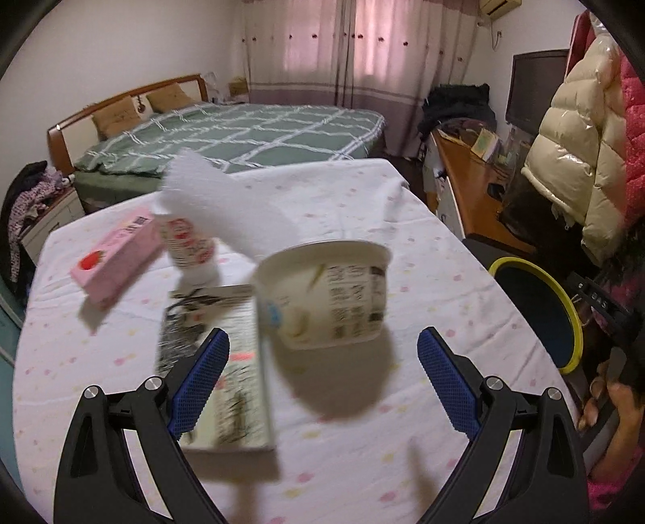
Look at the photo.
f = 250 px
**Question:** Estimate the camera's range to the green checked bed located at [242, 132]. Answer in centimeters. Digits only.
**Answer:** 124.7

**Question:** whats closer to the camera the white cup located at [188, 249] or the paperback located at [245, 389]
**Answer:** paperback

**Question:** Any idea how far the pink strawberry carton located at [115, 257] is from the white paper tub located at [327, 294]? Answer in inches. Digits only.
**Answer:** 8.6

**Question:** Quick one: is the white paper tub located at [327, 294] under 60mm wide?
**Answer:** No

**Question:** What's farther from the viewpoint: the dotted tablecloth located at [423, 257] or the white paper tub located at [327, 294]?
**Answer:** dotted tablecloth

